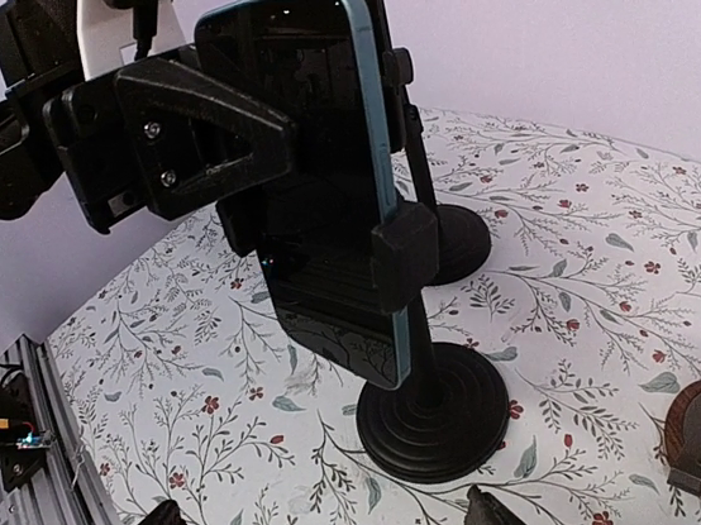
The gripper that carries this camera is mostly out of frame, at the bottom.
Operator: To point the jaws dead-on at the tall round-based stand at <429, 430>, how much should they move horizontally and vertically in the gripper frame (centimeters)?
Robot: right by 7.4 cm and down by 11.2 cm
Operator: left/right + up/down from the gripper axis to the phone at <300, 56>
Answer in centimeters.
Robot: left by 0.6 cm and up by 10.3 cm
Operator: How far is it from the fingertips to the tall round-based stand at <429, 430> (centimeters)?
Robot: roughly 20.4 cm
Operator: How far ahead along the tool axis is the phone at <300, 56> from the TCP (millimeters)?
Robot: roughly 58 mm
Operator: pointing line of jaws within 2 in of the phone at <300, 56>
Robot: no
